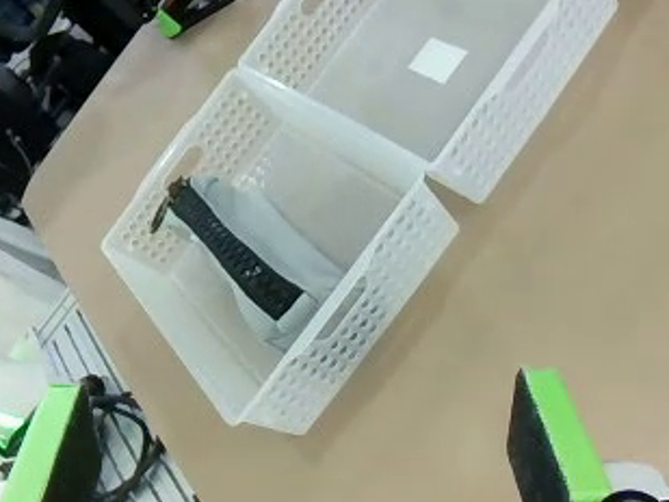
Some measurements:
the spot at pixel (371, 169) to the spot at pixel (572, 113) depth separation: 3.3 inches
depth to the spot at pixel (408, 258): 21.3 inches
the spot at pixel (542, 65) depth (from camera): 20.9 inches
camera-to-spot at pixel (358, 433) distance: 21.4 inches
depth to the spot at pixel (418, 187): 20.0 inches
